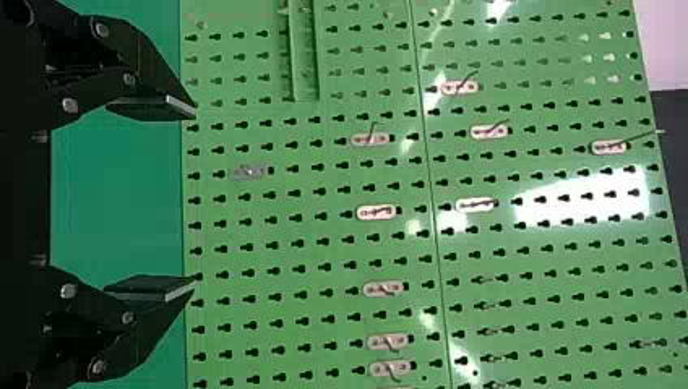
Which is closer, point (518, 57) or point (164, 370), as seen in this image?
point (164, 370)

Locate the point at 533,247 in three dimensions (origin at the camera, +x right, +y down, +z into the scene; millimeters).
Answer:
(397, 105, 728)

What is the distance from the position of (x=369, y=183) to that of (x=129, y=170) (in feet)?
1.62

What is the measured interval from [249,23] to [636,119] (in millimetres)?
884

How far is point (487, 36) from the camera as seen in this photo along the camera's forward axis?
2.562ft

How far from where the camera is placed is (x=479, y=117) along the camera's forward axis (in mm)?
760

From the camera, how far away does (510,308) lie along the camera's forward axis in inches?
28.03

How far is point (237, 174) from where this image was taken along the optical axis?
0.73m

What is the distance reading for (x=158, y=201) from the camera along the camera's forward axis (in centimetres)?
71.2

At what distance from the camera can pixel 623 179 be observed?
750 millimetres

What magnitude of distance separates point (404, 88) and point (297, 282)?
1.547 feet

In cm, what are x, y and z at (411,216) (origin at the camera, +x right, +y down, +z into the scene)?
(14.2, 4.1, 72.9)

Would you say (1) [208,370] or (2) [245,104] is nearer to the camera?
(1) [208,370]

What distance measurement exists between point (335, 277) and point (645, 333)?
2.123 feet

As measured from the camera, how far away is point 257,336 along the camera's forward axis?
69.3 centimetres

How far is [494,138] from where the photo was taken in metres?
0.75

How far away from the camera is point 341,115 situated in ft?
2.48

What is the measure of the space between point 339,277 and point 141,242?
404mm

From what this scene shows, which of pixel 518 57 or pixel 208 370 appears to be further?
pixel 518 57

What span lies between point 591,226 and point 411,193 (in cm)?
39.0

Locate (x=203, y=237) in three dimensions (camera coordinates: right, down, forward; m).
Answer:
(-0.284, 0.083, 0.713)
